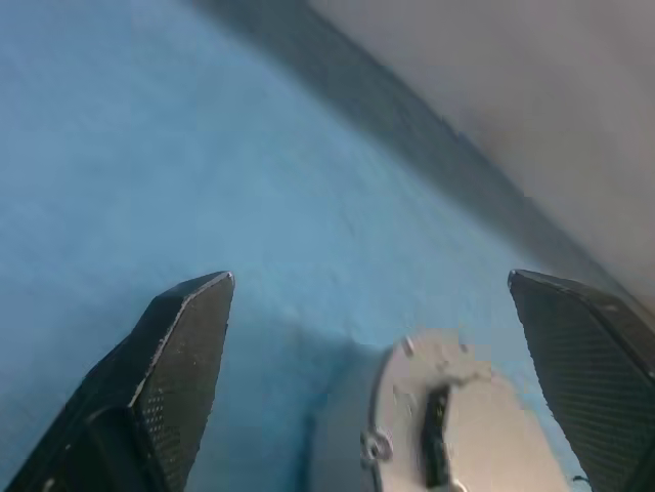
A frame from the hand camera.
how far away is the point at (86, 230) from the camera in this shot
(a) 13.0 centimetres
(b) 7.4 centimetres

a

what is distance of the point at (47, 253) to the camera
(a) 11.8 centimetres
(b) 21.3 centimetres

a

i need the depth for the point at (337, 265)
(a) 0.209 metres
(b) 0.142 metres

a

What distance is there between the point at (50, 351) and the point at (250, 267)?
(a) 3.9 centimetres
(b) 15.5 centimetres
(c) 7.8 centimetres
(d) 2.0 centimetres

c

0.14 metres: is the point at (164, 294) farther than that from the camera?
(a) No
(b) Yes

a

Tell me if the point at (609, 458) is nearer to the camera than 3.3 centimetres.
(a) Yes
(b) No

b

